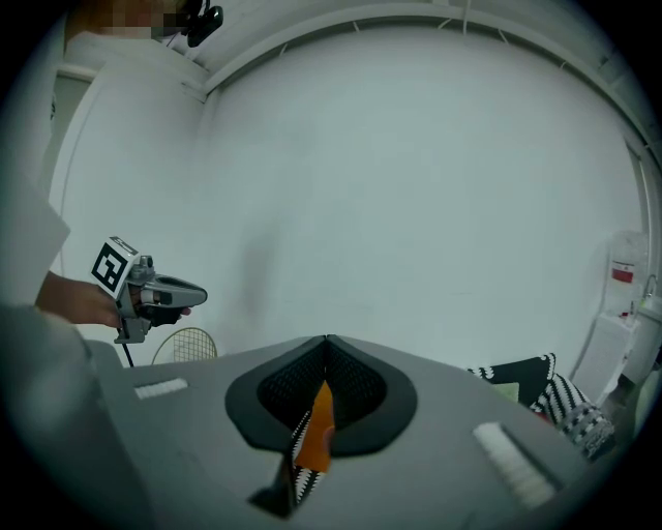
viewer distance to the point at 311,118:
74.7 cm
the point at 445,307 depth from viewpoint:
62.9 cm
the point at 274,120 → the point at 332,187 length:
70.0 cm
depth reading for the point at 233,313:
103.6 cm
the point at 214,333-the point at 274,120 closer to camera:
The point at 274,120
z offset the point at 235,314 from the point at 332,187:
26.9 cm
